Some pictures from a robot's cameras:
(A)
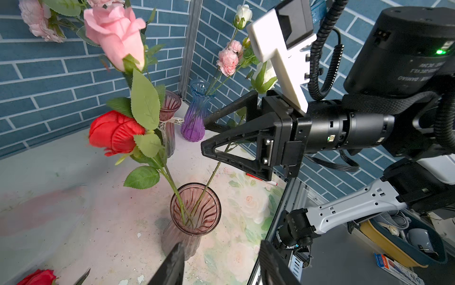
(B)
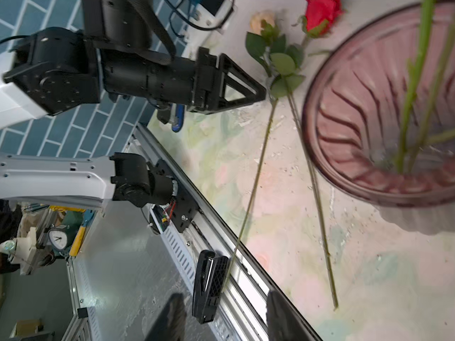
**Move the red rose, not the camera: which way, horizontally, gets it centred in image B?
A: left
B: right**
A

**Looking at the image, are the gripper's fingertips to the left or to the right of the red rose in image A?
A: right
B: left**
A

